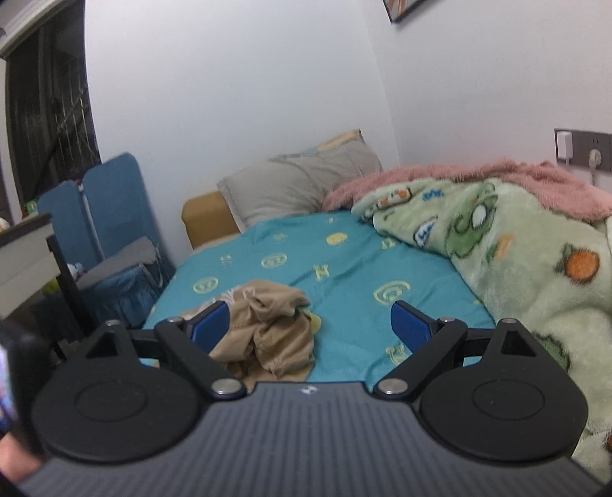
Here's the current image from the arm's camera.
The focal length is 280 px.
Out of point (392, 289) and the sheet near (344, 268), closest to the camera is point (392, 289).
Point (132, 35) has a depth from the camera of 99.5 cm.
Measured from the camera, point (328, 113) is 128.7 cm away.
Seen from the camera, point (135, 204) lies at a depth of 122.7 cm.
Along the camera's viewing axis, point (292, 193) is 112.6 cm out.
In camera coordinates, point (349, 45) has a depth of 119.9 cm.
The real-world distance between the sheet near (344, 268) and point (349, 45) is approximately 119.1 cm.
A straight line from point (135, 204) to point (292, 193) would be 81.0 cm long.
